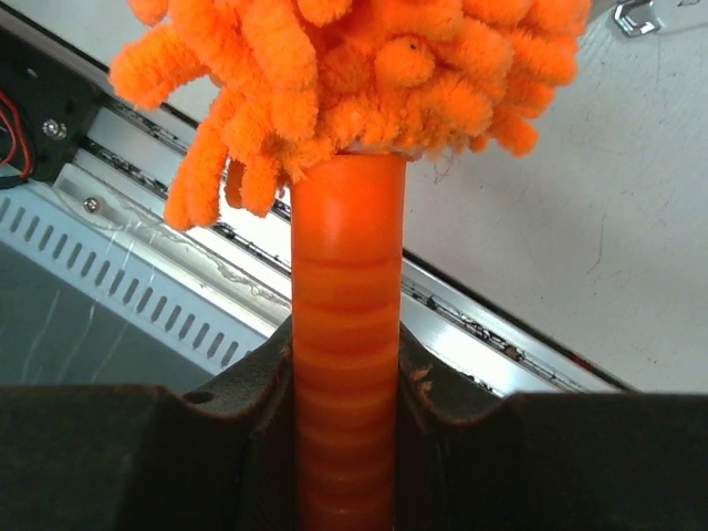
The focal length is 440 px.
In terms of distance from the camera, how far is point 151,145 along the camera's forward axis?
0.896 ft

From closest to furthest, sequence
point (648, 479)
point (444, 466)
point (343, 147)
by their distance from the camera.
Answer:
point (648, 479), point (444, 466), point (343, 147)

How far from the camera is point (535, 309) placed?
0.874ft

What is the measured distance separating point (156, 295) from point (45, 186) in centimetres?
10.0

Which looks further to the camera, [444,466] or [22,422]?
[444,466]

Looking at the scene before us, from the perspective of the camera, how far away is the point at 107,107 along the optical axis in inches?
10.80

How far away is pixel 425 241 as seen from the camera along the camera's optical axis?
0.268m

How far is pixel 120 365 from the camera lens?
0.925ft

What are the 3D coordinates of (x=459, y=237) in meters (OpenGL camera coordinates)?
(0.065, 0.020, -0.266)

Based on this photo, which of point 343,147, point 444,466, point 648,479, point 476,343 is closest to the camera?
point 648,479

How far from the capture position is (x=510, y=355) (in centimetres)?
27.1

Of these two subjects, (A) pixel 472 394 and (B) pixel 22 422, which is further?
(A) pixel 472 394

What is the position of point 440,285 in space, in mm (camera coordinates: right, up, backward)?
(54, -10, -269)

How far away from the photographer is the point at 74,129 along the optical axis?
26.7cm

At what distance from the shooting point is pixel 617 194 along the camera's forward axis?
10.16 inches

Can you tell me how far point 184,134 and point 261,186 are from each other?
0.730ft

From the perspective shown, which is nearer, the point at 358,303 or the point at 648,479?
the point at 648,479

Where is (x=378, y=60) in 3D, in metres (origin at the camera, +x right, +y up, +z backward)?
(0.004, 0.034, -0.071)

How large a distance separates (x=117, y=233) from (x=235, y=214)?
0.077 metres

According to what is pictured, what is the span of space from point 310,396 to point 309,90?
6.0 centimetres

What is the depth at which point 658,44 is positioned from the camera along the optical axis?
25.0 cm

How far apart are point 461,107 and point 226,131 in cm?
4.0

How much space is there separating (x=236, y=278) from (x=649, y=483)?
10.22 inches
